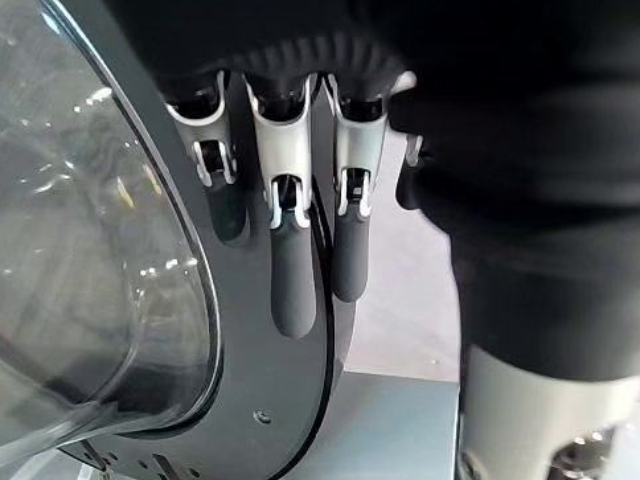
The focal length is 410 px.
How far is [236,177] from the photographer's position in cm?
13.9

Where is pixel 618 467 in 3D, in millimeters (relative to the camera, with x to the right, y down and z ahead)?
(182, 138, 229)

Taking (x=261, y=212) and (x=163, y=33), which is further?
(x=261, y=212)

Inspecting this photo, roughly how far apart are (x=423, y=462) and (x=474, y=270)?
252 millimetres

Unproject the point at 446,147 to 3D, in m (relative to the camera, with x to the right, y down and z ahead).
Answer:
(0.019, -0.014, 0.065)

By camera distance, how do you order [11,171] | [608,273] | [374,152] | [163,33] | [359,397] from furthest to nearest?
[359,397], [11,171], [374,152], [163,33], [608,273]

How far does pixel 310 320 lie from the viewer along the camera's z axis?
16.3 centimetres

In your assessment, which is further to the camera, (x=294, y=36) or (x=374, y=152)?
(x=374, y=152)

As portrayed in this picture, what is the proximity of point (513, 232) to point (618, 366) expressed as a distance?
0.113 feet

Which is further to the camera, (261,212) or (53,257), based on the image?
(53,257)

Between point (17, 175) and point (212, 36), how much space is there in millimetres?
164

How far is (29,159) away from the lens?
0.193 metres

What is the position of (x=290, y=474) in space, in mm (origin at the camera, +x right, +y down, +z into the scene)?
(-24, 185, 308)

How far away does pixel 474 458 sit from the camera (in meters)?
0.093

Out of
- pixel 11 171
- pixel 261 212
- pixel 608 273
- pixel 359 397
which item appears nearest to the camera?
pixel 608 273

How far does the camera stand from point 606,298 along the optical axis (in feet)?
0.204

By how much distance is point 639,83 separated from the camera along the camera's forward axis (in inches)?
1.94

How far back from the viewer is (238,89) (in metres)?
0.123

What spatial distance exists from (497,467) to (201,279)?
141 mm

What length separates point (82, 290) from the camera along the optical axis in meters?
0.215

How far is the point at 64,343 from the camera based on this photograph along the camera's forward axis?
225 mm

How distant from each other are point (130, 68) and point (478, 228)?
124mm

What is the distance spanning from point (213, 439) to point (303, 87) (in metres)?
0.236
